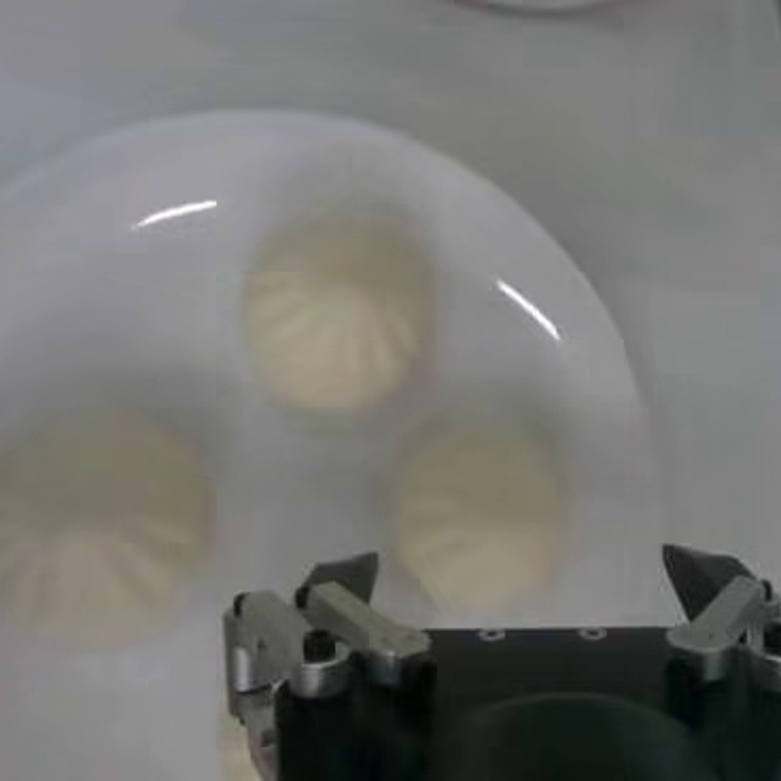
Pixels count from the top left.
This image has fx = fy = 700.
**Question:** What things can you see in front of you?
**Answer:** I can see pale pleated buns, a white plate, a light surface, the edge of another pale object and my own gripper.

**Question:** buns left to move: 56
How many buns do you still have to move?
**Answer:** 56 buns

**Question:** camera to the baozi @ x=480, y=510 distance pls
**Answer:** 33.2 centimeters

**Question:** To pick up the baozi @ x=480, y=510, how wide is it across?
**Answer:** 8.5 centimeters

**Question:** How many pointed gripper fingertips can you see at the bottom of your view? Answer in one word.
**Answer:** Two

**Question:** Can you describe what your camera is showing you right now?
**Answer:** I'm looking down at a round white dish with pale, pleated buns on it, resting on a light-coloured surface. My dark gripper with its metal linkages is at the bottom of the view, and the edge of another pale object shows at the top.

